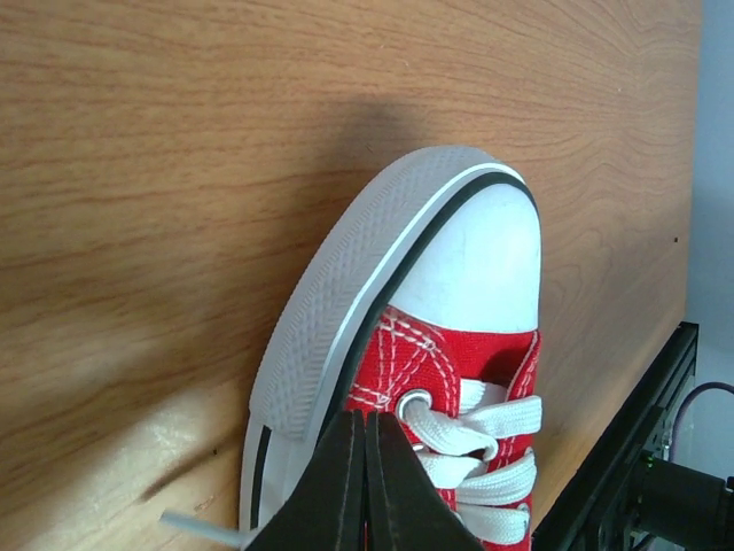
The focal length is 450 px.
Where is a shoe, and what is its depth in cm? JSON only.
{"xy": [408, 320], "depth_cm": 10.4}
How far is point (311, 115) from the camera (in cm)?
12.5
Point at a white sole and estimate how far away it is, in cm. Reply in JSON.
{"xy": [352, 269], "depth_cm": 10.5}
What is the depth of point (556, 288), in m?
0.258
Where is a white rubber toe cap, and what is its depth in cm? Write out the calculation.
Location: (475, 278)
Edge pixels: (462, 330), (471, 197)
Apparent span = √((471 - 462)² + (330 - 197)²) = 133 px
Real span ≈ 3.3 cm
Distance = focal length · real span / apparent span = 450 · 3.3 / 133 = 11.2 cm
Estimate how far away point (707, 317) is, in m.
0.579
